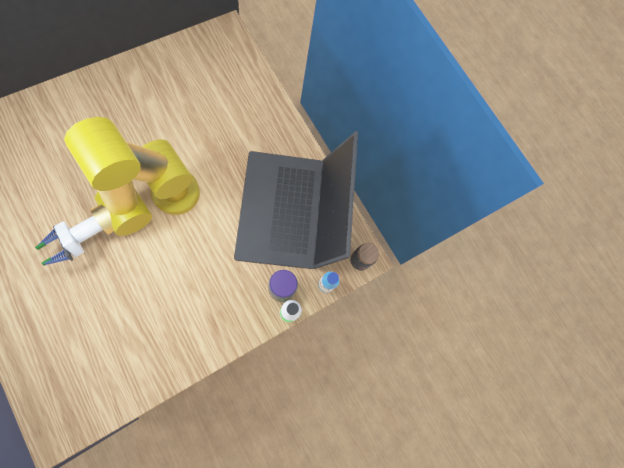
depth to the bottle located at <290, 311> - 1.02 metres.
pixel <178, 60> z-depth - 1.33 metres.
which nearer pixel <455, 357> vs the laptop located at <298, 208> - The laptop located at <298, 208>.
